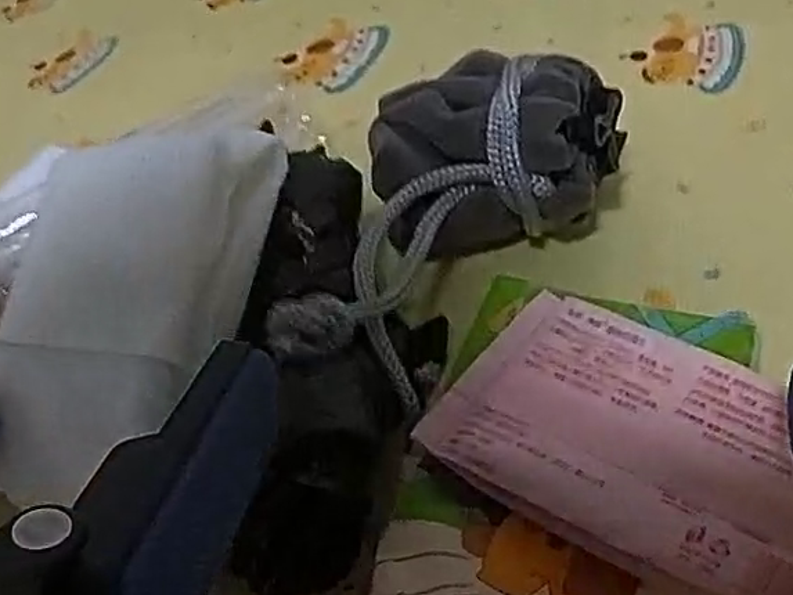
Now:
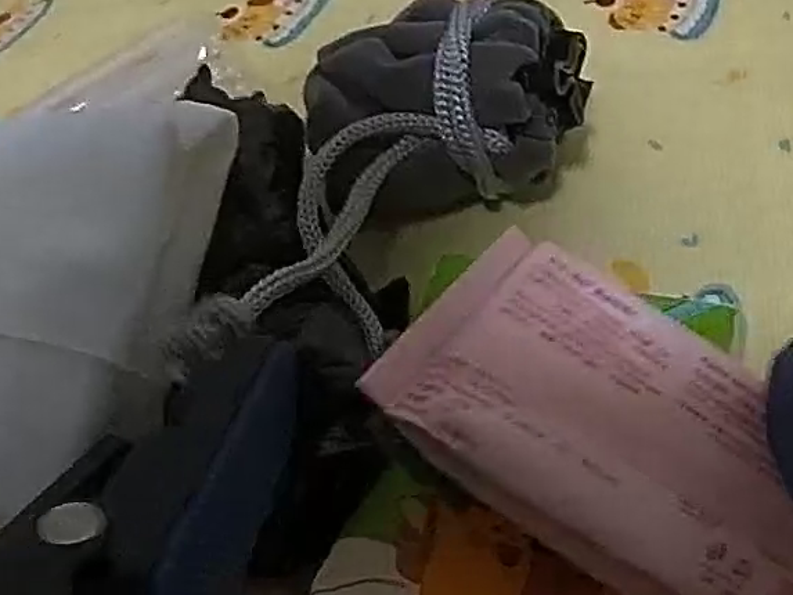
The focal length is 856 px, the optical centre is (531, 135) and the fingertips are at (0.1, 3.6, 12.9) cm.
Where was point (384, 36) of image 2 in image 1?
[440, 89]
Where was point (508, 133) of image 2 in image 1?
[552, 179]
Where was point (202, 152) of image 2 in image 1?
[248, 177]
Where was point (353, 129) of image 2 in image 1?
[420, 182]
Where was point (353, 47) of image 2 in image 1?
[413, 99]
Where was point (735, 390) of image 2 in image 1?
[758, 401]
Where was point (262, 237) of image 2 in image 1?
[337, 267]
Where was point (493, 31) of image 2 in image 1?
[539, 87]
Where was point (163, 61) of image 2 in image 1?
[233, 106]
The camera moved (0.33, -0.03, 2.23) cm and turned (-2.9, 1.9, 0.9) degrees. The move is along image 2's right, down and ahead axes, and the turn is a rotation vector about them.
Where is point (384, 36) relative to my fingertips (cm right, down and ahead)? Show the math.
Same point in image 1: (440, 89)
Lens distortion: too large to triangulate
Depth ≈ 17.9 cm
Right of the camera = (x - centre x) · depth / focal length = (384 - 531) · 17.9 / 856 = -3.1 cm
Down from the camera = (y - centre y) · depth / focal length = (36 - 135) · 17.9 / 856 = -2.1 cm
From the fingertips = (right, down, depth) - fingertips = (-3.1, -2.1, 17.9) - (0.1, 3.6, 12.9) = (-3.2, -5.7, 5.0) cm
Is that point where the fingertips would close? no
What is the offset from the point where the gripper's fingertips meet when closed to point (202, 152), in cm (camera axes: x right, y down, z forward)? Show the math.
Same point in image 1: (248, 177)
Lens distortion: too large to triangulate
Depth ≈ 14.0 cm
Right of the camera ≈ -5.7 cm
Down from the camera ≈ 0.3 cm
From the fingertips = (right, down, depth) - fingertips = (-5.7, 0.3, 14.0) - (0.1, 3.6, 12.9) = (-5.8, -3.3, 1.1) cm
Is that point where the fingertips would close? no
